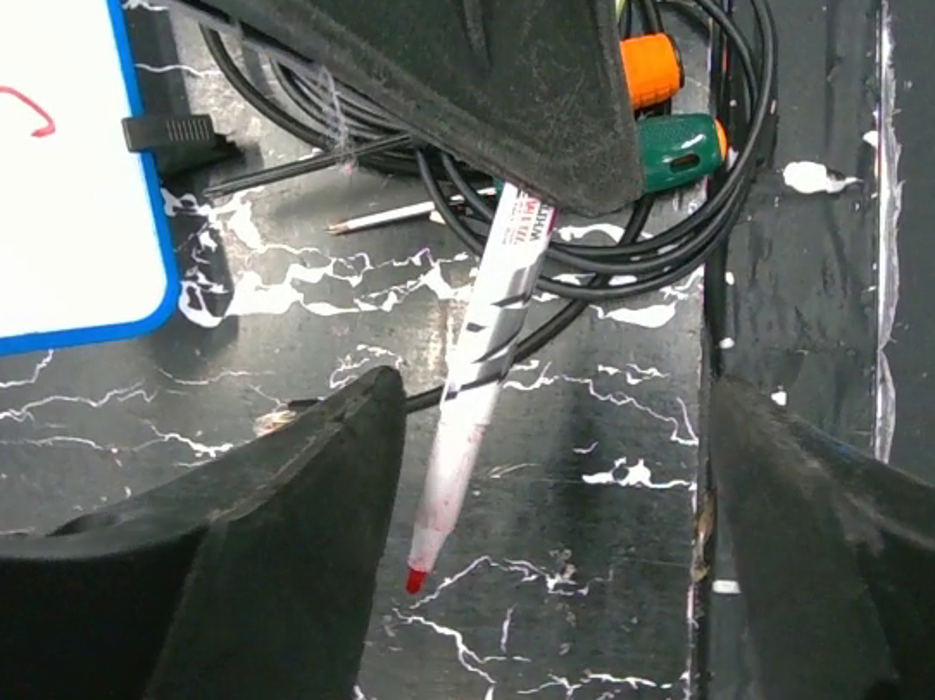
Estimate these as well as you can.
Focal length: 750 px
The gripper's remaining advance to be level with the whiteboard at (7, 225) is 9.2 cm.
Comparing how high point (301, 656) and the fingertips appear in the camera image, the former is lower.
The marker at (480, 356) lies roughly 2.5 cm from the fingertips.
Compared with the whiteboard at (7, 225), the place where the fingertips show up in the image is lower.
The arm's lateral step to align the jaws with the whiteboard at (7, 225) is 18.3 cm left.
